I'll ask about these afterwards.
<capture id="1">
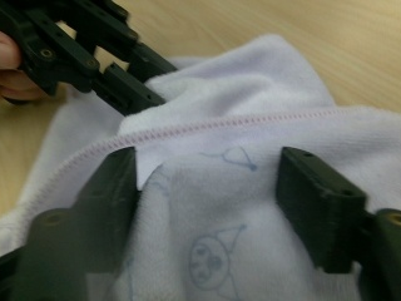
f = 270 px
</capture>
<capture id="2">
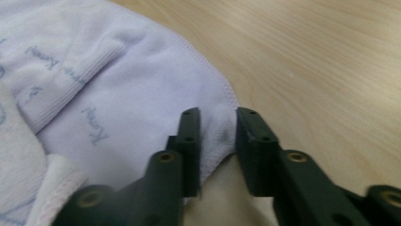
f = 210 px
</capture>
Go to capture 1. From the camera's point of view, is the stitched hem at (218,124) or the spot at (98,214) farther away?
stitched hem at (218,124)
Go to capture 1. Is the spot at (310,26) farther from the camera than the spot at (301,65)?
Yes.
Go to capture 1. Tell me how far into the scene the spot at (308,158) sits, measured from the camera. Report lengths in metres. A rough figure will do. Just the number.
0.09
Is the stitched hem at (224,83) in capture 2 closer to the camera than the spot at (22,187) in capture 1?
Yes.
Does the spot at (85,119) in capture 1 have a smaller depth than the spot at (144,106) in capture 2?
No.
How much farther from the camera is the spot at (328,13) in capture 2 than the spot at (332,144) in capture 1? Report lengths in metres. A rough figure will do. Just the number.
0.07
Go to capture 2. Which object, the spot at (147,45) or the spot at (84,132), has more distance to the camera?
spot at (147,45)
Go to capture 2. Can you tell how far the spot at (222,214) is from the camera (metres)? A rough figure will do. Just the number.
0.10
